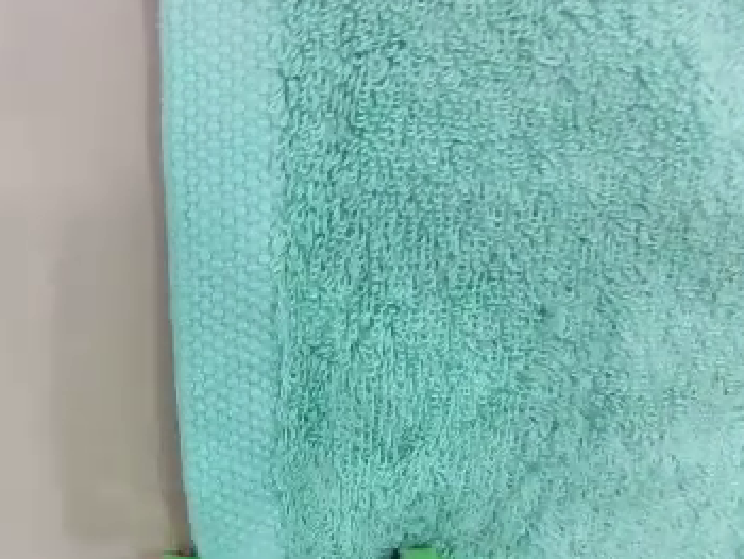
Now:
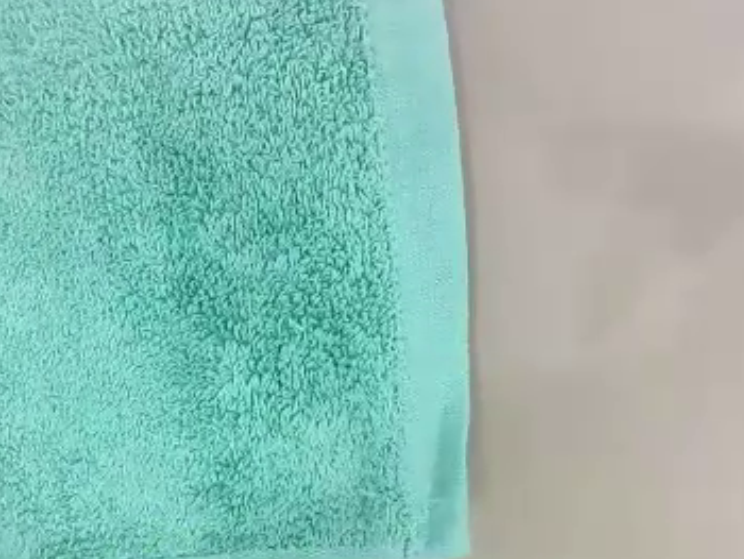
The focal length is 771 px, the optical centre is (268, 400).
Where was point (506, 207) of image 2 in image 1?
out of view
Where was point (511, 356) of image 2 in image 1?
out of view
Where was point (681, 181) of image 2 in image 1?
out of view
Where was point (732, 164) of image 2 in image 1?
out of view
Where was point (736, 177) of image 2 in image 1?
out of view
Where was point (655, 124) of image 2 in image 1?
out of view
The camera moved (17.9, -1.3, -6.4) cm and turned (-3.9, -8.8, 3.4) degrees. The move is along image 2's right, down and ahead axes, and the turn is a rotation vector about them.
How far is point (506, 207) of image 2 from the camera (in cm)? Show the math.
Same point in image 1: out of view, so can't triangulate
Depth ≈ 16.8 cm
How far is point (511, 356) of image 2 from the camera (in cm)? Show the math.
Same point in image 1: out of view, so can't triangulate
Depth ≈ 18.3 cm
